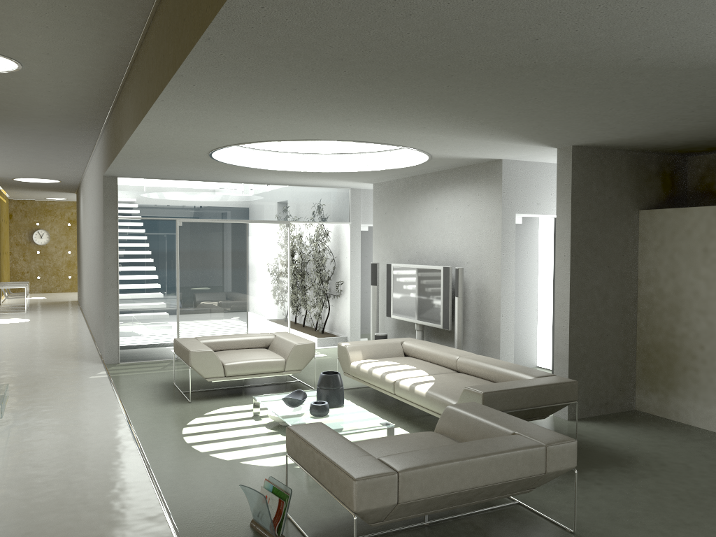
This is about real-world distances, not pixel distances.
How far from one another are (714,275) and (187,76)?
4.93 meters

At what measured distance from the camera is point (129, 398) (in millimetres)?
6955

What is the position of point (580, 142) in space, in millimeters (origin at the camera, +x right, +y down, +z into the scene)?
(2111, -1190, 5879)

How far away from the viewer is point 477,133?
17.7 ft

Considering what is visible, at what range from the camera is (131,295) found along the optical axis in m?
9.05

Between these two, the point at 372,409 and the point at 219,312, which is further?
the point at 219,312

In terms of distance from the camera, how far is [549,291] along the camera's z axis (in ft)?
24.8

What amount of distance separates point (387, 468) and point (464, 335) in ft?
15.2

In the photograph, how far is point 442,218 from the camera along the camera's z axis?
8.05m

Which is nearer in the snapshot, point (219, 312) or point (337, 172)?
point (337, 172)

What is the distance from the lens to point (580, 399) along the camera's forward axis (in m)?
6.19

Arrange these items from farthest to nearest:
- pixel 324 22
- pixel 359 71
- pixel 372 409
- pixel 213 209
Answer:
1. pixel 213 209
2. pixel 372 409
3. pixel 359 71
4. pixel 324 22

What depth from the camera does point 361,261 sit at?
1089 cm

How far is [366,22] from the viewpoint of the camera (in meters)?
2.74

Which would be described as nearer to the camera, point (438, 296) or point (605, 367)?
point (605, 367)

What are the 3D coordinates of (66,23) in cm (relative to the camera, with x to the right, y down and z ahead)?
(-209, -175, 444)

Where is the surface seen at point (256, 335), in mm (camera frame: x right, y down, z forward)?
(-1278, 853, 7843)

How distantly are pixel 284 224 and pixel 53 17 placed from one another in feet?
19.2

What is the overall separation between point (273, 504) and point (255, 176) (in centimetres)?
589

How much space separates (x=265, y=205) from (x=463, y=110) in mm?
5853

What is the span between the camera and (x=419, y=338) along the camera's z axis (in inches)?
325

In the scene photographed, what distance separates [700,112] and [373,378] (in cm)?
382

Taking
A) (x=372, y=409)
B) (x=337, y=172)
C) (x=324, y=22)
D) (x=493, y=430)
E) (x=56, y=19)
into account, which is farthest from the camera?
(x=337, y=172)
